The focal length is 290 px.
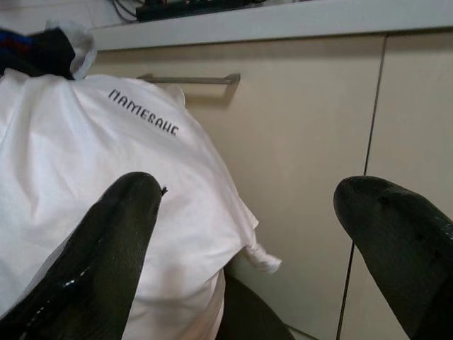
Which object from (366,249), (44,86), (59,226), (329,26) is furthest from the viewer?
(329,26)

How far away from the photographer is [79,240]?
0.206 feet

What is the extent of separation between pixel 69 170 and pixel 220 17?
0.963ft

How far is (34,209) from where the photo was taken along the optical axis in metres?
0.18

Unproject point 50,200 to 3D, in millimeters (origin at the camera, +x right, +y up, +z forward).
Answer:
(-115, -22, 187)

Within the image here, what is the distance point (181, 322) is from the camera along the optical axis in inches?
9.07

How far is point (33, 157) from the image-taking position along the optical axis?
195 millimetres

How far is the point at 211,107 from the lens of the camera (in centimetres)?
47.5

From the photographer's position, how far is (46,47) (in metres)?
0.26

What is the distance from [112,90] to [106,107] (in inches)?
1.49

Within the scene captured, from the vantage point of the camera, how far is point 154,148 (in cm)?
24.4

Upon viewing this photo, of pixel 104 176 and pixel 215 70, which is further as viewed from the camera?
pixel 215 70

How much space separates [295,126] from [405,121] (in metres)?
0.13

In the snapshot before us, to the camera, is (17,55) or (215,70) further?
(215,70)

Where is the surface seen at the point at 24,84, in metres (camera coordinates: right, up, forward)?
(-0.166, 0.067, 0.235)

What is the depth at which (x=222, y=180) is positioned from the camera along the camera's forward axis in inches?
10.68

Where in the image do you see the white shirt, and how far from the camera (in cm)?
(107, 162), 21.2 cm

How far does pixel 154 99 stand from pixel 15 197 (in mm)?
161
